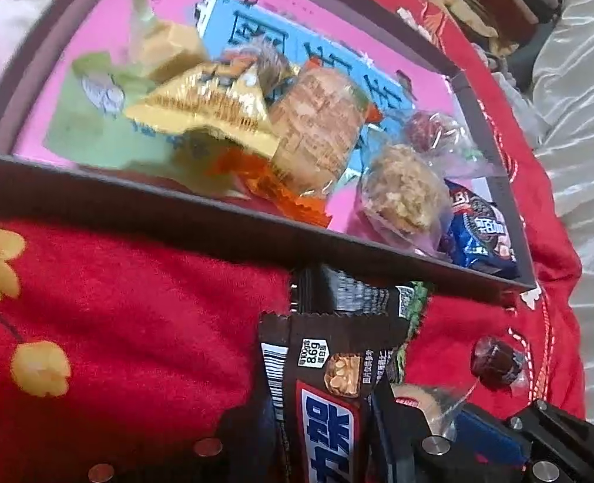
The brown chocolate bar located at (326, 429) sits 0.095 m from the camera.
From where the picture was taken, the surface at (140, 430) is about 0.089 m away.
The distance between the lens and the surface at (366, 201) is 0.152 m.
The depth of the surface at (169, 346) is 0.101 m.
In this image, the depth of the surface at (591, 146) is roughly 1.063 m.
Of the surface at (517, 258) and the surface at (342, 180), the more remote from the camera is the surface at (517, 258).
